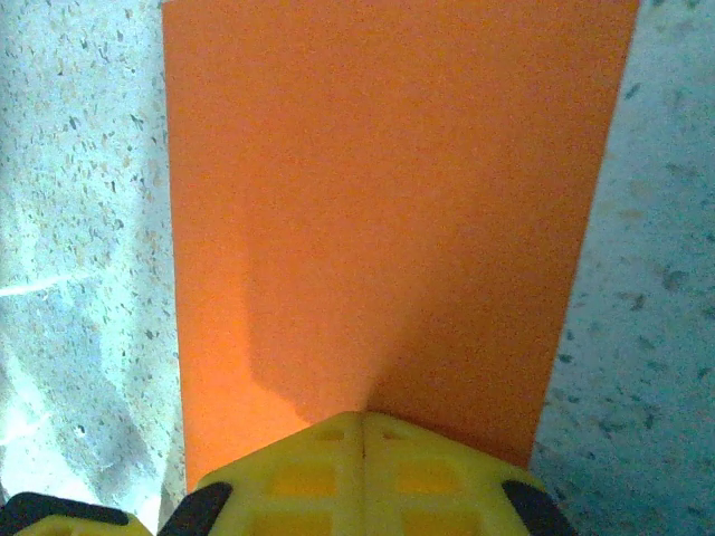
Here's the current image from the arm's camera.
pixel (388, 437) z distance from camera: 3.1 in
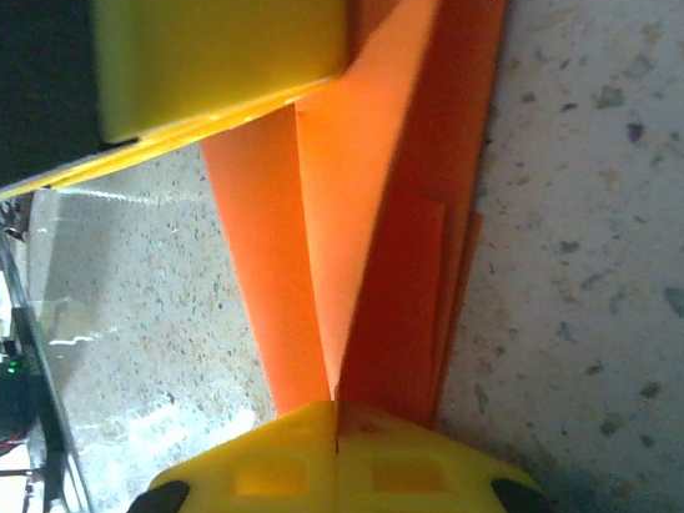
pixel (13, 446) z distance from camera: 15.1 in
